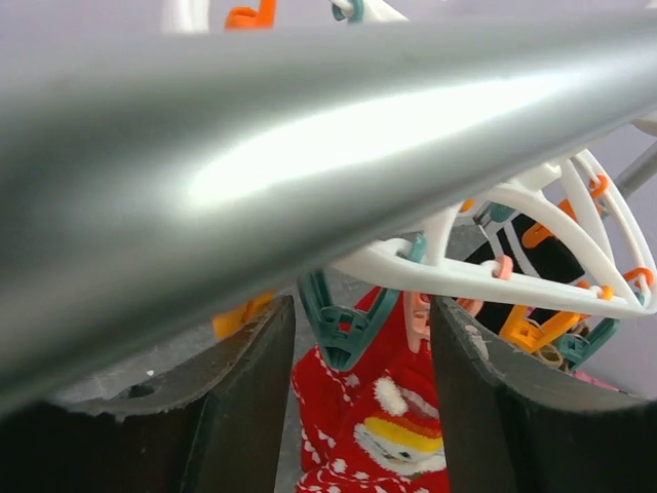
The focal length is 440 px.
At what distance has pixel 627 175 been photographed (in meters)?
0.367

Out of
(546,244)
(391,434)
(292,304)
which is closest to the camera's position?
(292,304)

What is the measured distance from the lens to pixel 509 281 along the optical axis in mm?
156

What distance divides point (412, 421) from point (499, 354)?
13.7 centimetres

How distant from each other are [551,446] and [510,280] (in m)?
0.115

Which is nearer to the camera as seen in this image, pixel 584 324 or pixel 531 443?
pixel 531 443

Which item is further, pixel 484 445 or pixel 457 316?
pixel 457 316

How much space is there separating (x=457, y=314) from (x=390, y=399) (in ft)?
0.352

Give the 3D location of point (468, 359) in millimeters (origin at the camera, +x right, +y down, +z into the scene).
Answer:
(29, 23, 88)

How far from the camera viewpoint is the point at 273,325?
0.116m

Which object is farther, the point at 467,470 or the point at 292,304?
the point at 292,304

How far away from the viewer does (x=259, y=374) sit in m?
0.097

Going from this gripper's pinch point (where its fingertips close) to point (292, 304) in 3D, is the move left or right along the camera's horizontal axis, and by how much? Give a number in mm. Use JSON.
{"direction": "left", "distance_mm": 22}

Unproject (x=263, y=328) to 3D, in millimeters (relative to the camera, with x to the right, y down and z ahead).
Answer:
(-16, 20, 110)

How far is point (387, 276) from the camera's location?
5.07 inches

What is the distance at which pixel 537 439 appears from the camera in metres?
0.053

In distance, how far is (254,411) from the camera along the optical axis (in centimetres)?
9.3

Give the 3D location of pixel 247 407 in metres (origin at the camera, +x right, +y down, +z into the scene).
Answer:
(-0.016, 0.032, 0.088)

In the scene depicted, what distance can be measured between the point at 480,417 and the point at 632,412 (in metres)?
0.045

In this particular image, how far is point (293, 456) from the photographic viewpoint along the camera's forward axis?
1.639ft

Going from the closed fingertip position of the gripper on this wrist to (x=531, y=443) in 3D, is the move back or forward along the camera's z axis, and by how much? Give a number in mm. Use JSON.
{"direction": "back", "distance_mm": 93}

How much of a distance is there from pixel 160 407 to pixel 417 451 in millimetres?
188

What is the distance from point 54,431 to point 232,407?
0.132 ft

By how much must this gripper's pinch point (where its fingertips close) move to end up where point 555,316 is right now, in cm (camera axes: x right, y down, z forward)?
(10.8, 1.8, 7.3)

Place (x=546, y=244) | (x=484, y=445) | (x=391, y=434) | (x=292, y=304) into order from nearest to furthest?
(x=484, y=445) → (x=292, y=304) → (x=391, y=434) → (x=546, y=244)

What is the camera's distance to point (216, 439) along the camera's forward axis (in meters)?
0.071

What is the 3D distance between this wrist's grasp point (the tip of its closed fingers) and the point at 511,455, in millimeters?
88
